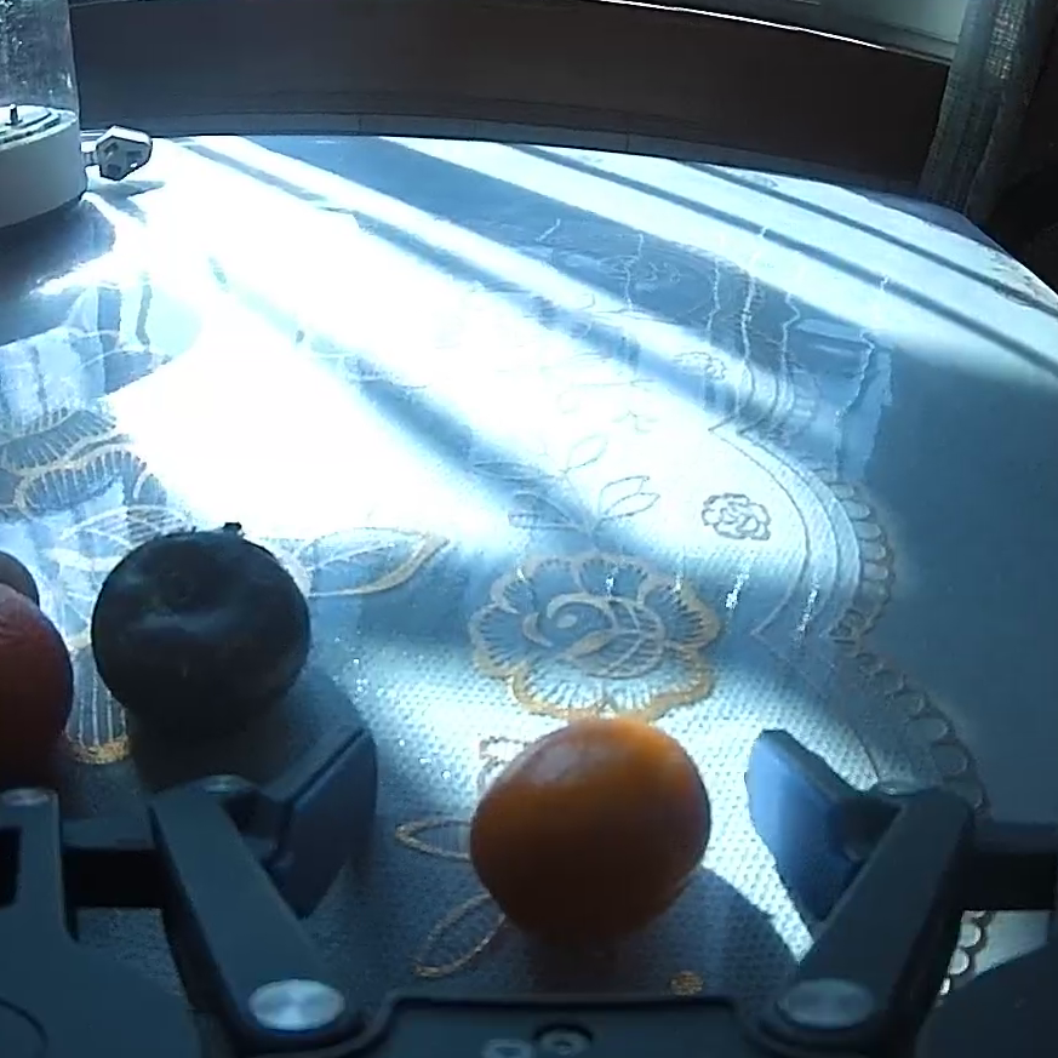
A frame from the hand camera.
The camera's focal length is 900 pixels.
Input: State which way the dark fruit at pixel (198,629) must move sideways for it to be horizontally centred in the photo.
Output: right
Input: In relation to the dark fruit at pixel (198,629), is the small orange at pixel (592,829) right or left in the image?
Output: right
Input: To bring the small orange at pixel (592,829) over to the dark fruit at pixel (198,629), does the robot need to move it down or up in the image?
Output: up
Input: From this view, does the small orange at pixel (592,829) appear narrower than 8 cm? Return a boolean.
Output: True
